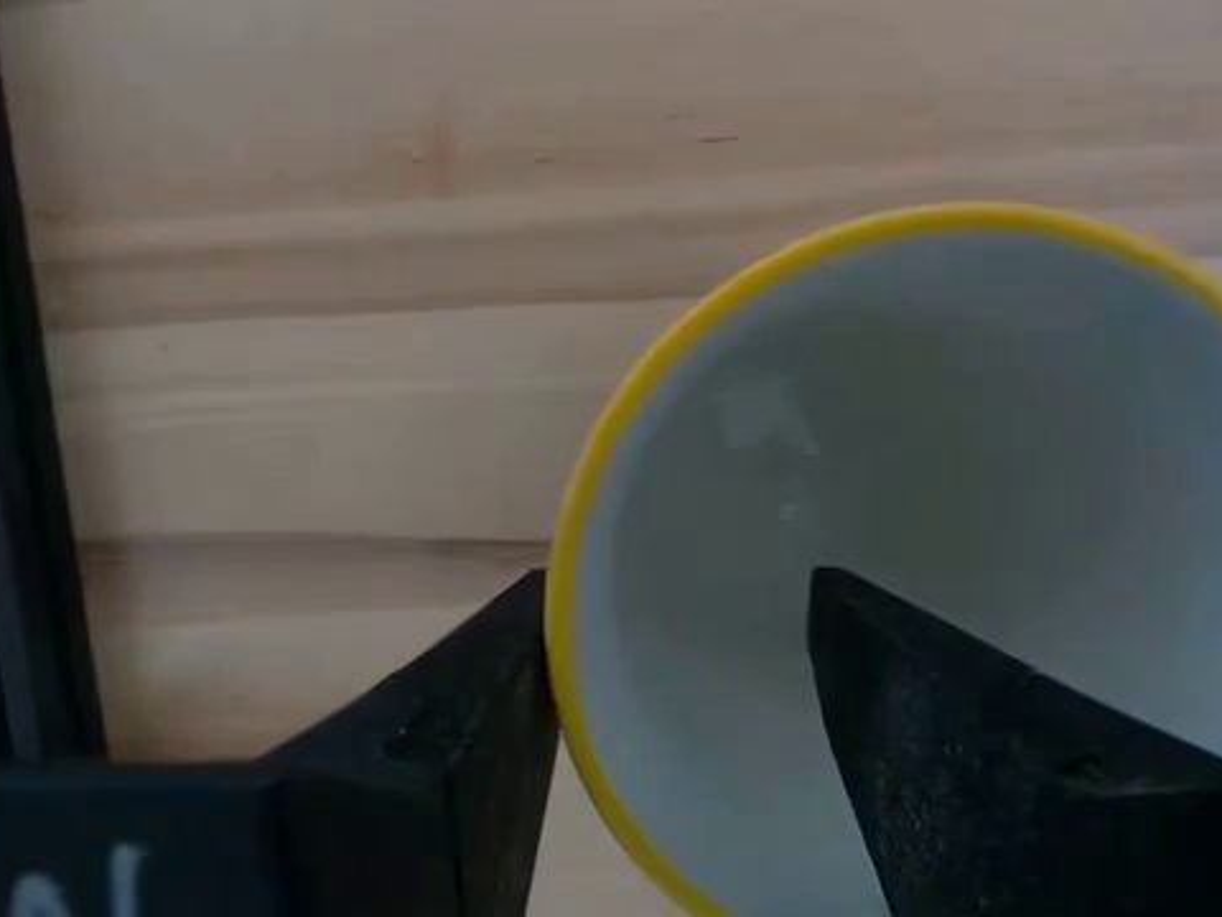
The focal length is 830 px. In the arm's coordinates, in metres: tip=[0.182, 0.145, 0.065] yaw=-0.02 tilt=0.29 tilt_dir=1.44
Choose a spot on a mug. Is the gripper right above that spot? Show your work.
Mug: at (1106, 543)
Where the gripper would land: (656, 527)
Gap right in the picture ≈ 0.066 m
Gap up in the picture ≈ 0.005 m
Picture right, in the arm's axes = (cos(yaw), sin(yaw)) = (cos(-0.02), sin(-0.02)) = (1.000, -0.020)
Picture up, in the arm's axes = (-sin(yaw), cos(yaw)) = (0.020, 1.000)
Move = gap right × picture right + gap up × picture up = 0.066 × (1.000, -0.020) + 0.005 × (0.020, 1.000) = (0.066, 0.004) m
Goal = tip + move = (0.182, 0.145) + (0.066, 0.004) = (0.248, 0.149) m
Distance to move = √(0.066² + 0.004²) = 0.066 m
Lined up (within 0.02 m)? 0.066 ≥ 0.02, so no
